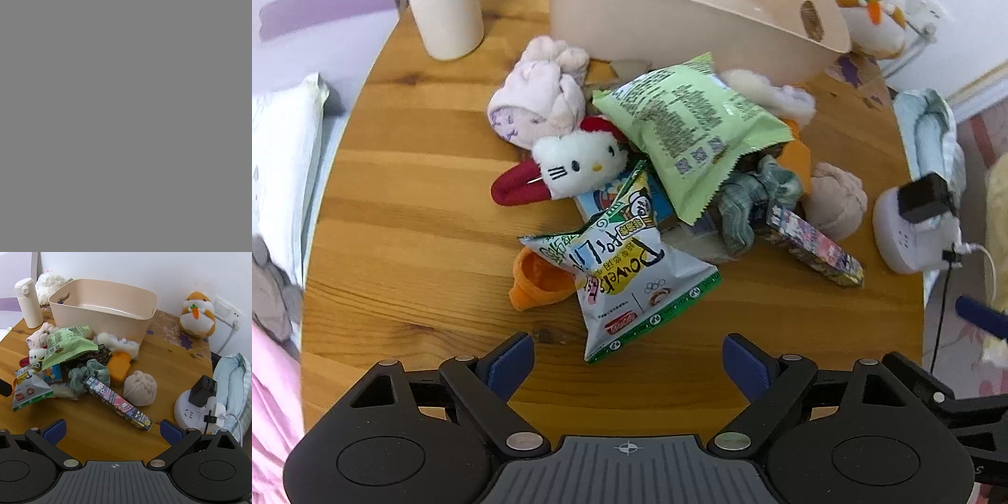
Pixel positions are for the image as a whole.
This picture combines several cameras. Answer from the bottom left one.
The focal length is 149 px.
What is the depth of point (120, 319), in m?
0.304
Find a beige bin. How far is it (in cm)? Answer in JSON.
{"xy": [104, 313], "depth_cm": 29.9}
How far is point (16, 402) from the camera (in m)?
0.252
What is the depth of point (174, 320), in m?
0.508
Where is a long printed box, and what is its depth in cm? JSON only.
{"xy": [118, 401], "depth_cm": 28.8}
